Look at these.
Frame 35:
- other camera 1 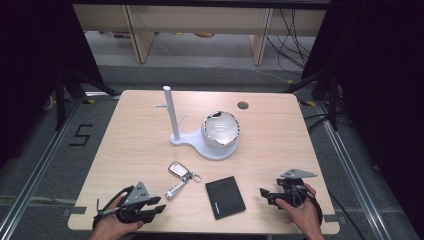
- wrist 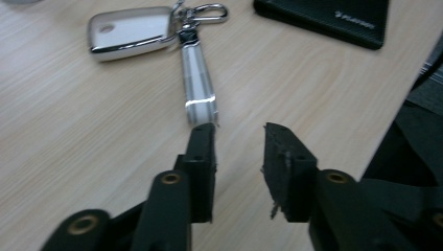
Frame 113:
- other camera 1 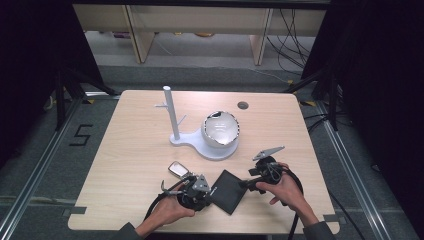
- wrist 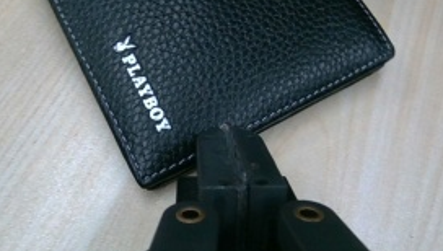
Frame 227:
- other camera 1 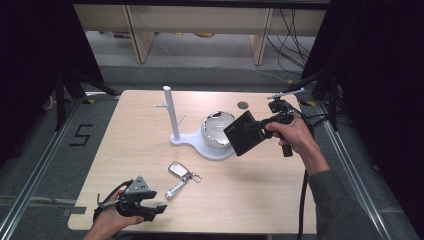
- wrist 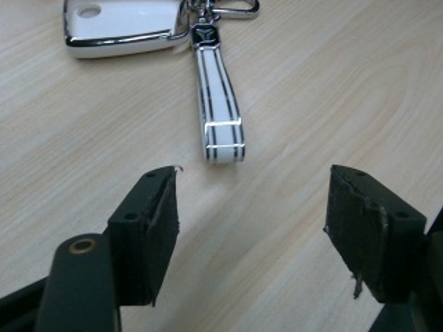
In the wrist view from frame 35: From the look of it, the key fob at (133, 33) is 6.9 in from the camera.
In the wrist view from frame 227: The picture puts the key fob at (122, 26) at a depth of 6.4 in.
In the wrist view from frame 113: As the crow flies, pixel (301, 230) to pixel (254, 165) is 0.8 in.
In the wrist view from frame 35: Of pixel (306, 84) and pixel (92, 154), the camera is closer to pixel (92, 154).
